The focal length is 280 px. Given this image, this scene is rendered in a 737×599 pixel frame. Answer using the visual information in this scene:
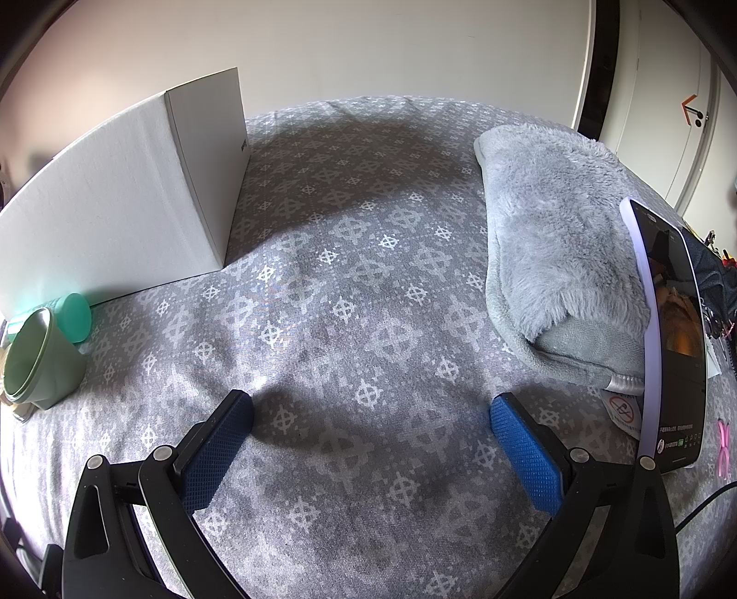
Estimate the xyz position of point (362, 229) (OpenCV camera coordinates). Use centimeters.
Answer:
(-0.4, -4.9, 16.3)

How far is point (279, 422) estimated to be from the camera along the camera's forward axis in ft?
0.333

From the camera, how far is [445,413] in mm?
103

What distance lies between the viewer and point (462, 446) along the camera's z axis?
0.310ft

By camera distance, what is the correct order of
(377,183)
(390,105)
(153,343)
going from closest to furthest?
(153,343) → (377,183) → (390,105)

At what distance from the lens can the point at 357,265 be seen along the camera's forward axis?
14.6cm

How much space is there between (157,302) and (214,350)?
6.3 centimetres

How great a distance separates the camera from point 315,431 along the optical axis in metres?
0.100

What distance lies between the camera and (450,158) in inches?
8.71

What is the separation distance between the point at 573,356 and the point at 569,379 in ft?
0.037

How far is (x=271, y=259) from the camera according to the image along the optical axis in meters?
0.151

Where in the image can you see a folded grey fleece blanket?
(552, 257)

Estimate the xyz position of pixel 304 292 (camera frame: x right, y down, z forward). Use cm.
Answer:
(-3.2, -1.0, 13.7)

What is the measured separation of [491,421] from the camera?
0.098 metres

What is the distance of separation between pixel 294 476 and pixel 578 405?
0.126m

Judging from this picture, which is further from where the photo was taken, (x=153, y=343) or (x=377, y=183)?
(x=377, y=183)

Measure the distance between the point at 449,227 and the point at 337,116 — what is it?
266 mm

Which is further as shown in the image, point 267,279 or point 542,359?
point 267,279

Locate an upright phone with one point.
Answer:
(667, 336)
